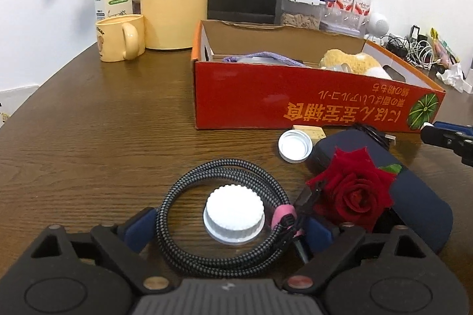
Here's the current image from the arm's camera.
To slide the white ribbed cap located at (233, 213) until it touches the yellow mug located at (119, 35), which way, left or right, must the white ribbed cap located at (233, 213) be pushed as seen in the image? -> left
If the white ribbed cap located at (233, 213) rolls and bumps the yellow mug located at (119, 35), does the yellow mug located at (119, 35) get pushed right or left as the camera sees it? -> left
If the only one of the yellow mug located at (119, 35) and the white ribbed cap located at (233, 213) left unmoved is the one nearest the lens, is the white ribbed cap located at (233, 213) left unmoved? -> yes
Measuring in pixels up from the bottom edge of the photo, is the white ribbed cap located at (233, 213) at a greater height than the yellow mug located at (119, 35)? -> no
